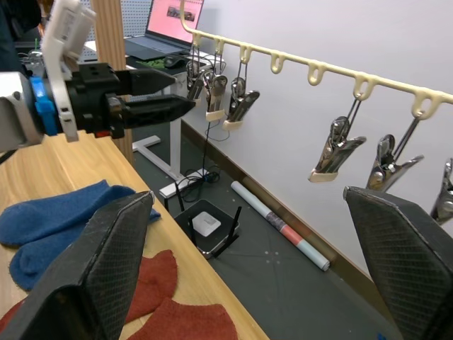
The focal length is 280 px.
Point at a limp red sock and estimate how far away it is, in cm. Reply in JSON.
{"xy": [158, 275], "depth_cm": 32.4}
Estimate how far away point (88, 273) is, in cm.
5.9
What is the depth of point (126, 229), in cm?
7.9
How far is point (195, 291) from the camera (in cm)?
32.5
